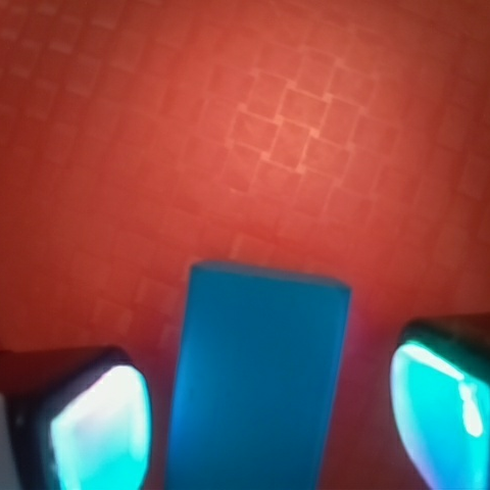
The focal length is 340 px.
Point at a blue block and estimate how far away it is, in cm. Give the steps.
Position in the image: (254, 378)
Endpoints: (176, 373), (335, 395)
Size in pixels = sqrt((335 - 176)**2 + (395 - 373)**2) = 161 px
Actual size ~ 3.3 cm
Depth = focal length * actual size / size in pixels = 340 * 3.3 / 161 = 7.0 cm
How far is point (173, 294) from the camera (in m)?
0.09
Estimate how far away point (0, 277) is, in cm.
8.5
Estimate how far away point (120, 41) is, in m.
0.08
